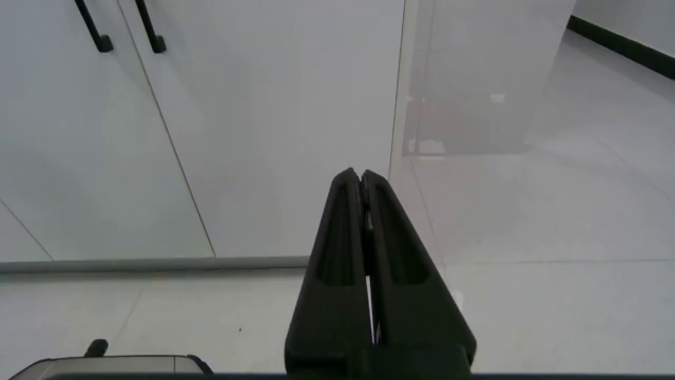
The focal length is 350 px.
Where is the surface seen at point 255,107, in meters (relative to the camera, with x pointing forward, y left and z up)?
(0.524, 0.126, 0.134)

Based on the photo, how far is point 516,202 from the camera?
39.46 inches

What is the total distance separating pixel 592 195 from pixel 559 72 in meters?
0.88

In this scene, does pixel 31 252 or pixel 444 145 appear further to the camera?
pixel 444 145

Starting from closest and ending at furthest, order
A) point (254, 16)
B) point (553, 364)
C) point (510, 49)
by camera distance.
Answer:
point (254, 16)
point (553, 364)
point (510, 49)

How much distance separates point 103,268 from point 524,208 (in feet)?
3.75

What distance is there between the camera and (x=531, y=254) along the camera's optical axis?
86.8 centimetres

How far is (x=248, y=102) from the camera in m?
0.52

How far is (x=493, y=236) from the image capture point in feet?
2.98

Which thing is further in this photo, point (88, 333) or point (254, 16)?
point (88, 333)

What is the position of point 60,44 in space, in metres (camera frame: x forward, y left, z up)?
(0.479, 0.395, 0.214)

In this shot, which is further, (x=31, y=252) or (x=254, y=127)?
(x=31, y=252)

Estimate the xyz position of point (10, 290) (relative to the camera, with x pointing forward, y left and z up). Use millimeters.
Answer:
(830, 802, -233)

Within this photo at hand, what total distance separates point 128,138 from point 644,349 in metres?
1.07

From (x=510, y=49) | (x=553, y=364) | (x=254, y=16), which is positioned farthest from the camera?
(x=510, y=49)

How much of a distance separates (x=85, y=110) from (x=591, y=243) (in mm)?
1152

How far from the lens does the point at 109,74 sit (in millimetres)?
507

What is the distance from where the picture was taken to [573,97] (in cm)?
143.2

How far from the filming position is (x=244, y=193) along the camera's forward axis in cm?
64.5

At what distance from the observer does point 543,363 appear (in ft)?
2.23

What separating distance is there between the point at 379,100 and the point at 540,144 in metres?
0.94

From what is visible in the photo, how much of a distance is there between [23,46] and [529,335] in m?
1.02

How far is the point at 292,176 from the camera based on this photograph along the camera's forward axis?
0.61 m
